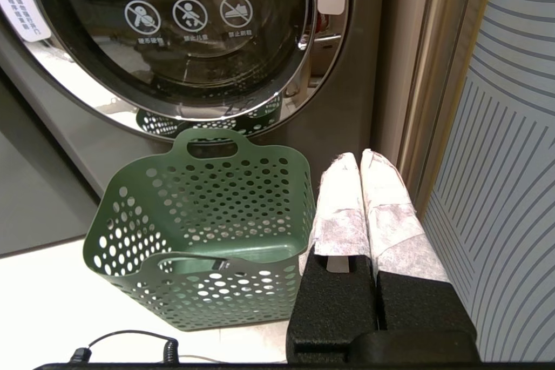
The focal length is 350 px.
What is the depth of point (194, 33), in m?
0.582
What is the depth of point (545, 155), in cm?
25.7
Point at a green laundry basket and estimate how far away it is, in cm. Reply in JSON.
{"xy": [195, 243], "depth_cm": 86.6}
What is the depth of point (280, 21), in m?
0.606
